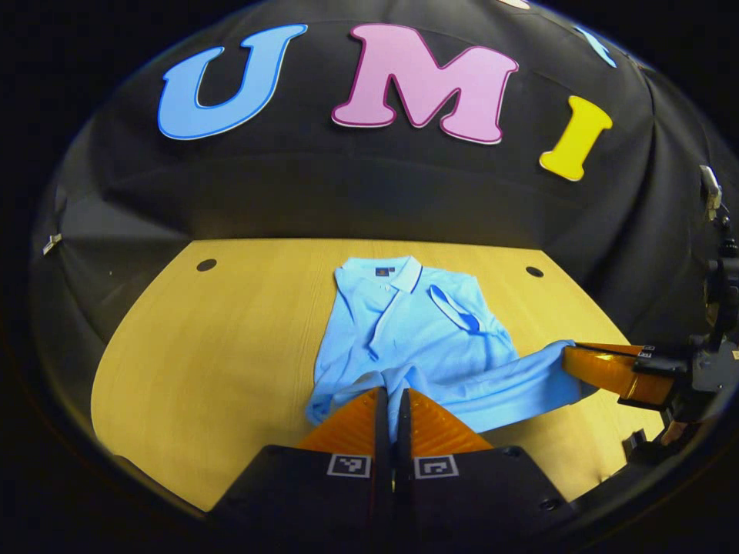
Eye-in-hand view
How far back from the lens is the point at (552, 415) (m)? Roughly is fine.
Approximately 0.22 m.
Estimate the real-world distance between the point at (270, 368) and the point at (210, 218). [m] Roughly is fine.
0.45 m
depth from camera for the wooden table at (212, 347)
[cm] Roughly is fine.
It's about 31 cm away.
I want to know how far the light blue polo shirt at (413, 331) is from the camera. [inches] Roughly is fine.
The depth is 14 in.
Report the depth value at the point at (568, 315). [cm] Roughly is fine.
Its depth is about 40 cm.
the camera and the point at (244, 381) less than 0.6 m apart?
Yes.
